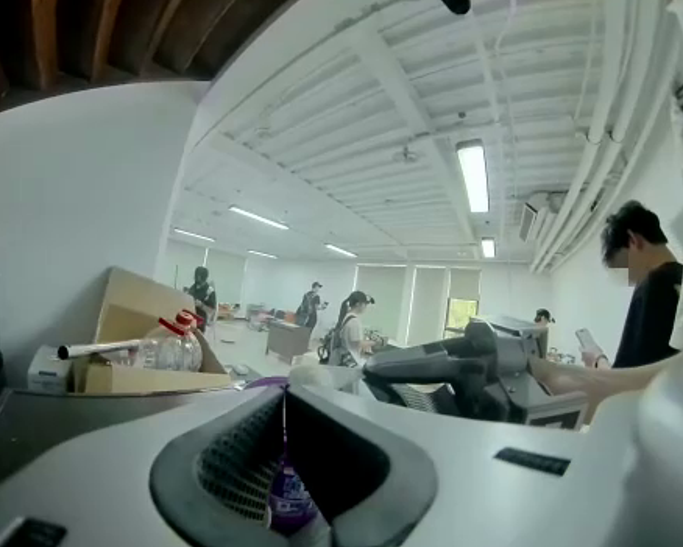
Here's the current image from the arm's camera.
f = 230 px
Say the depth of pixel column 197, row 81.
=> Depth: 113.6 cm.
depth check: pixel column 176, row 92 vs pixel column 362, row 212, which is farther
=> It would be pixel column 362, row 212.
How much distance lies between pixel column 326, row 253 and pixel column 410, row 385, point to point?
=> ~461.2 cm
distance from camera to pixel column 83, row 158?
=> The depth is 67.8 cm.
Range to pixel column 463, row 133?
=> The depth is 159.7 cm.
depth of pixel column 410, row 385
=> 20.0 cm from the camera.
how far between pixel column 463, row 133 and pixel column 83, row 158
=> Around 245.5 cm.
